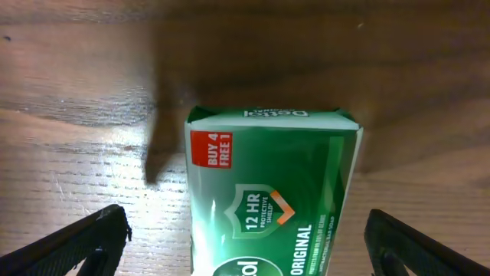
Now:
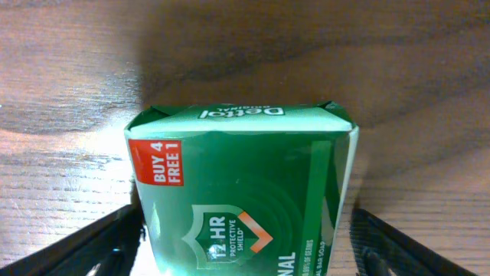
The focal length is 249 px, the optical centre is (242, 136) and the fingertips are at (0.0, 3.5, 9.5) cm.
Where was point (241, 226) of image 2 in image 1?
[271, 202]
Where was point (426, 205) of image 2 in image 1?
[410, 196]
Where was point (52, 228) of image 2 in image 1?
[89, 211]
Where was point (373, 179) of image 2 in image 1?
[367, 173]
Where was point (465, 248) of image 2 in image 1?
[441, 233]
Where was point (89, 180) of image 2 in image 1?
[130, 168]
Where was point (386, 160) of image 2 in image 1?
[378, 157]
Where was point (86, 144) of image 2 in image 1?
[132, 136]
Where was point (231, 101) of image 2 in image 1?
[258, 105]
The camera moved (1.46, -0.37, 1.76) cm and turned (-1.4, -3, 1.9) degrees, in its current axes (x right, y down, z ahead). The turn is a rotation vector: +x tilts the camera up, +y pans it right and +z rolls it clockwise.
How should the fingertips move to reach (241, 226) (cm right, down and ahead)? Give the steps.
In image 1: (271, 202)
Lens distortion: small
With the camera's turn undone = (271, 202) rotated by (1.4, 3, -1.9) degrees = (286, 195)
Shift in x = 286 - 241 = 45 px
Pixels from centre = 286 - 242 = 44 px
Depth = (focal length × move right - pixels from centre × move ahead) / shift = (249 × 1.46 - 44 × 1.76) / 45 = (363.54 - 77.44) / 45 = 286.1 / 45 = 6.4 cm
Right of the camera = (x - centre x) × depth / focal length = (241 - 242) × 6.4 / 249 = 0.0 cm
Down from the camera = (y - centre y) × depth / focal length = (226 - 136) × 6.4 / 249 = 2.3 cm
Offset = (right, down, depth) - fingertips = (0.0, 2.3, 6.4) - (0.0, 3.5, 9.5) = (0.0, -1.2, -3.1) cm
Between the fingers? no
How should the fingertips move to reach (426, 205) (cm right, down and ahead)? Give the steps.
In image 1: (410, 196)
Lens distortion: small
With the camera's turn undone = (410, 196) rotated by (1.4, 3, -1.9) degrees = (431, 186)
Shift in y = 186 - 205 = -19 px
Pixels from centre = 186 - 136 = 50 px
Depth = (focal length × move down - pixels from centre × move ahead) / shift = (249 × (-0.37) - 50 × 1.76) / (-19) = (-92.13 - 88) / (-19) = -180.13 / (-19) = 9.5 cm
Right of the camera = (x - centre x) × depth / focal length = (426 - 242) × 9.5 / 249 = 7.0 cm
Down from the camera = (y - centre y) × depth / focal length = (205 - 136) × 9.5 / 249 = 2.6 cm
Offset = (right, down, depth) - fingertips = (7.0, 2.6, 9.5) - (0.0, 3.5, 9.5) = (7.0, -0.9, 0.0) cm
Between the fingers? no
